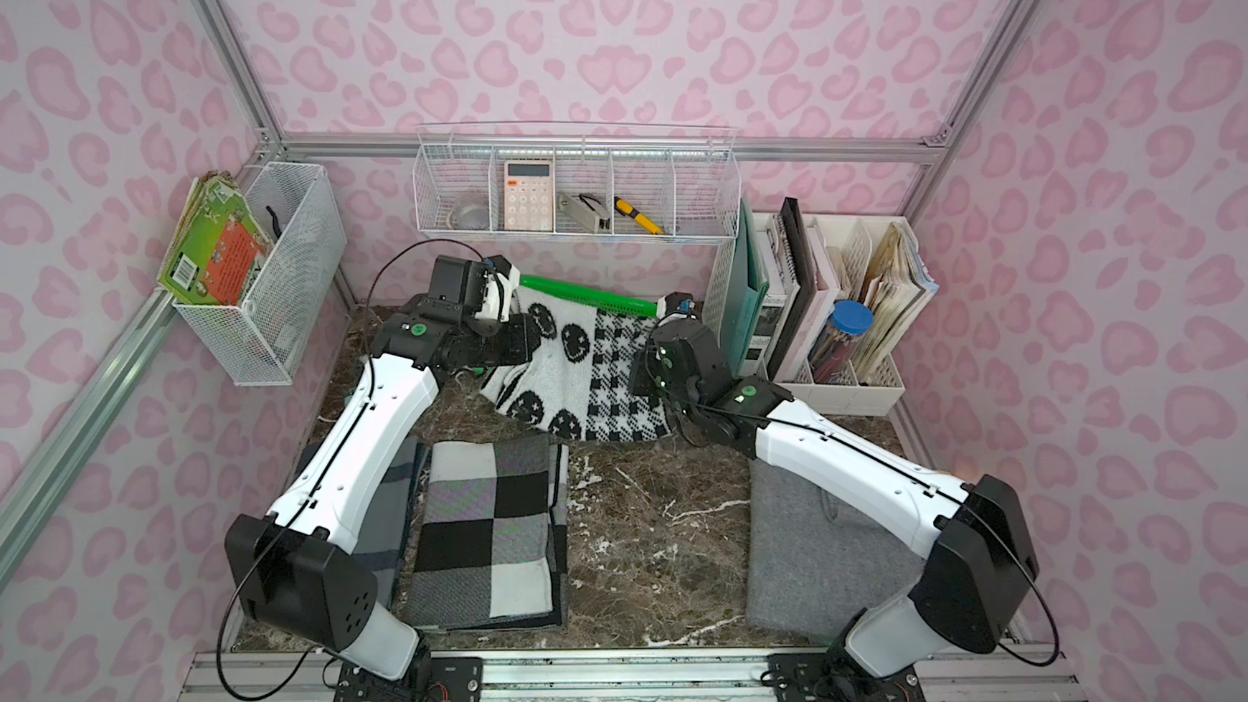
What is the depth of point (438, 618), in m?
0.798
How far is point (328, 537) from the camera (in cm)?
42.5
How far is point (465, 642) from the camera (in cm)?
79.0
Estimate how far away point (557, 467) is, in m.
0.953
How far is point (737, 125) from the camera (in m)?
0.961
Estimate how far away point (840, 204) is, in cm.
108.7
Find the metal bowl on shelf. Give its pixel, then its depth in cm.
(467, 217), 96.3 cm
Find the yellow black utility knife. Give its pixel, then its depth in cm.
(645, 223), 99.5 cm
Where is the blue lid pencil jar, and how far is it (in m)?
(832, 360), 0.981 m
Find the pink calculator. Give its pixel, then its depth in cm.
(528, 183), 96.4 cm
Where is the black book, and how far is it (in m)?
(791, 215), 0.935 m
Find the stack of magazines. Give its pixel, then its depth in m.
(899, 283), 0.888 m
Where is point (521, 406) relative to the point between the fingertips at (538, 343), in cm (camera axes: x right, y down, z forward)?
-2.4, 9.1, -1.9
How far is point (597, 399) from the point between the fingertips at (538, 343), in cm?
13.4
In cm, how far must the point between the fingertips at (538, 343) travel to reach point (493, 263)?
14.4
